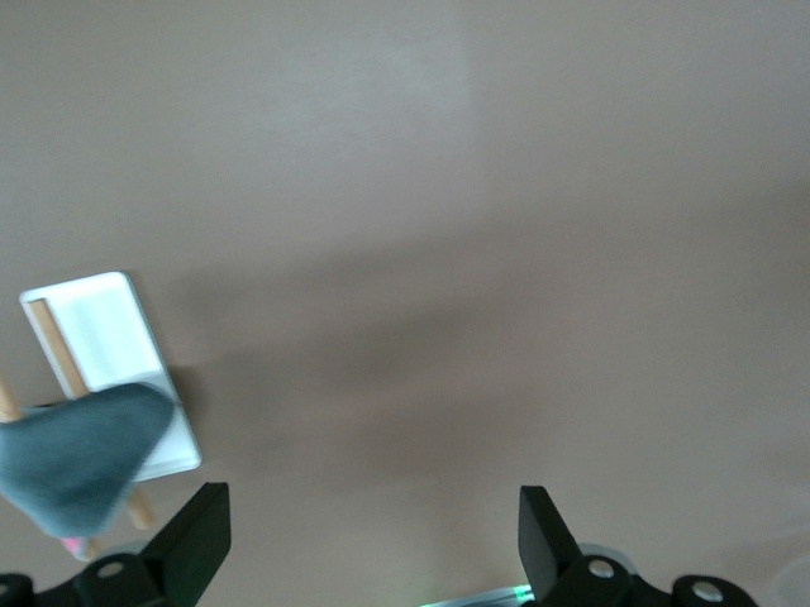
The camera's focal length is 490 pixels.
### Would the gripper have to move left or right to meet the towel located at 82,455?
left

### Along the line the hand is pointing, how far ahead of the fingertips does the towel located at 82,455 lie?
9.9 inches

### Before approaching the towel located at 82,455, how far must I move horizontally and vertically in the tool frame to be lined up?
left: 10.8 inches and down: 3.5 inches

